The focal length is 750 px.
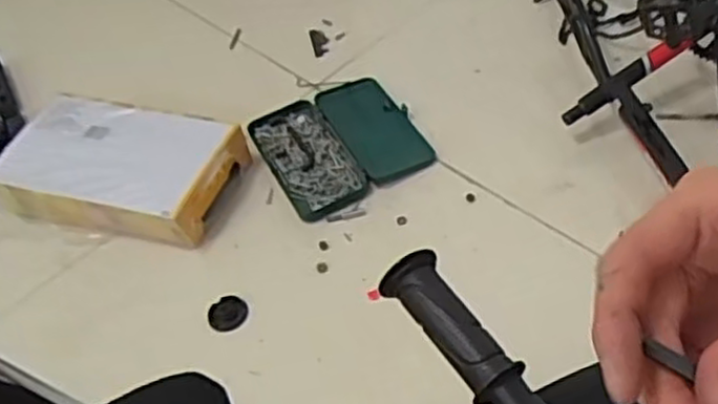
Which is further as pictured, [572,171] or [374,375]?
[572,171]

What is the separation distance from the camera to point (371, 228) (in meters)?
1.157

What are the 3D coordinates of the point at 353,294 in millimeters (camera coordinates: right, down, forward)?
(-6, 134, 1097)

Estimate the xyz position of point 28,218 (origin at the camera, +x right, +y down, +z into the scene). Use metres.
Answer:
(-0.504, 0.028, 1.265)

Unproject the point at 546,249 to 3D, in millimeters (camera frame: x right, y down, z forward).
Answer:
(266, 67, 1046)

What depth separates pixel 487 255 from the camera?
1075mm

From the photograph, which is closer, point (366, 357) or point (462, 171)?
point (366, 357)

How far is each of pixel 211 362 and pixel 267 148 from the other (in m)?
0.381

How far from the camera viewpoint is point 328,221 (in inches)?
46.07

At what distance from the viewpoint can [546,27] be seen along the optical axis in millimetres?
1391

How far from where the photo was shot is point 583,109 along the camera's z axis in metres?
1.158

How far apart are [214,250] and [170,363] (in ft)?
0.600

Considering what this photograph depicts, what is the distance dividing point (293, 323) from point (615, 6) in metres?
0.848

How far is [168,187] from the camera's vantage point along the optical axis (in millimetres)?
1199

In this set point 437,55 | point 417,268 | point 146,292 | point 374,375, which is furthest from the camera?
point 437,55

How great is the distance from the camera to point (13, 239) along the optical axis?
1236 millimetres

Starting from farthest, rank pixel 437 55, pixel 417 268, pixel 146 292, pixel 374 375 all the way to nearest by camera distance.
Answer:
pixel 437 55
pixel 146 292
pixel 374 375
pixel 417 268

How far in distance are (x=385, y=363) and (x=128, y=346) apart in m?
0.356

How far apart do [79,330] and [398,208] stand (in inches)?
18.91

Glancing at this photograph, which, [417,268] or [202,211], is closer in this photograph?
[417,268]

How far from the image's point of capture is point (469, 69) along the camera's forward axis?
135.9 cm

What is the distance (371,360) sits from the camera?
1027 millimetres

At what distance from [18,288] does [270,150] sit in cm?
41.6
